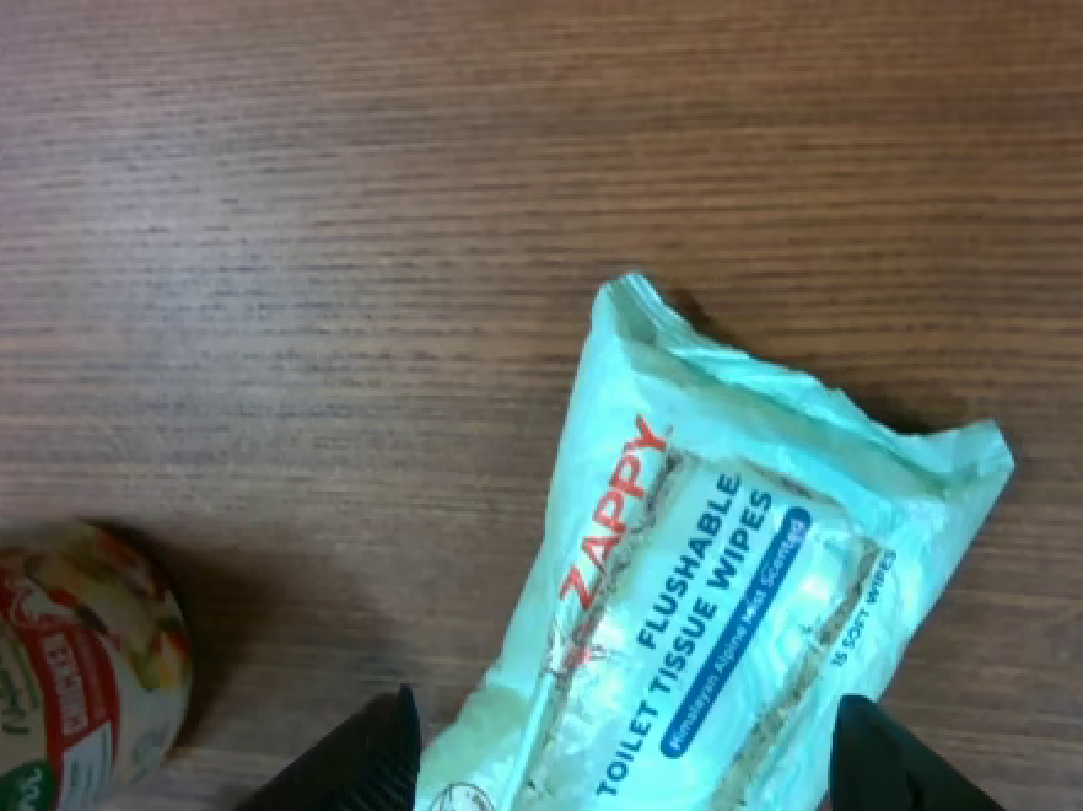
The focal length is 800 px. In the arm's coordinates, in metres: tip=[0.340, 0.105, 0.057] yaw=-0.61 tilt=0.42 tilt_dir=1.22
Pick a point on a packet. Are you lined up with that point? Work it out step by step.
Packet: at (760, 524)
Spot straight below the gripper: (650, 642)
Gap right in the picture ≈ 0.018 m
Gap up in the picture ≈ 0.020 m
Picture right, in the arm's axes = (cos(yaw), sin(yaw)) = (cos(-0.61), sin(-0.61)) = (0.820, -0.573)
Picture up, in the arm's axes = (-sin(yaw), cos(yaw)) = (0.573, 0.820)
Move = gap right × picture right + gap up × picture up = 0.018 × (0.820, -0.573) + 0.020 × (0.573, 0.820) = (0.026, 0.006) m
New position = tip + move = (0.340, 0.105) + (0.026, 0.006) = (0.366, 0.111) m
Length of the move = √(0.026² + 0.006²) = 0.027 m
Lined up (within 0.02 m)? 0.027 ≥ 0.02, so no
